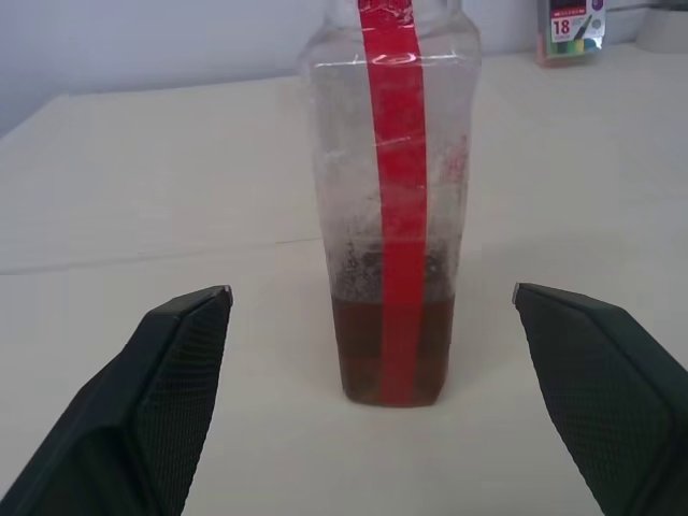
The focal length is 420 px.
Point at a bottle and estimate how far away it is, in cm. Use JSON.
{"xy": [390, 67], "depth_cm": 11.1}
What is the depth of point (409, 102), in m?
0.115
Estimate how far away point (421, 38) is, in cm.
10.9
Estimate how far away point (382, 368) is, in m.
0.167
